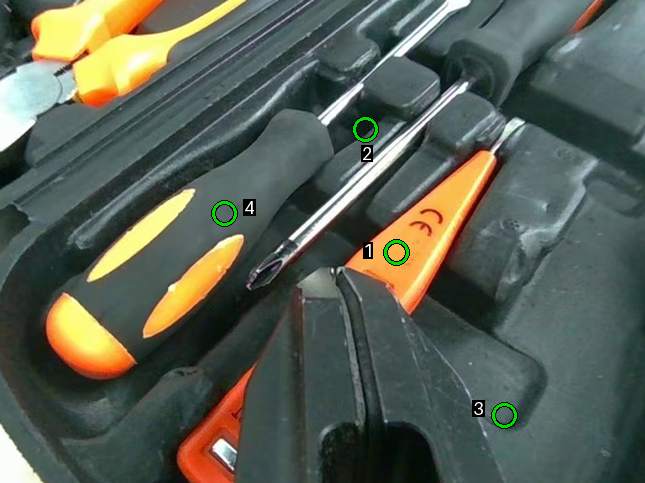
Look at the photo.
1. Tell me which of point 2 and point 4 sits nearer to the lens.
point 4
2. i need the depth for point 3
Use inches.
~4.2 in
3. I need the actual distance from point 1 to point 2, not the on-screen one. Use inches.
~1.9 in
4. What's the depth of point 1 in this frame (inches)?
~4.1 in
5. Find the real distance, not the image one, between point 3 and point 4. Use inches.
~3.0 in
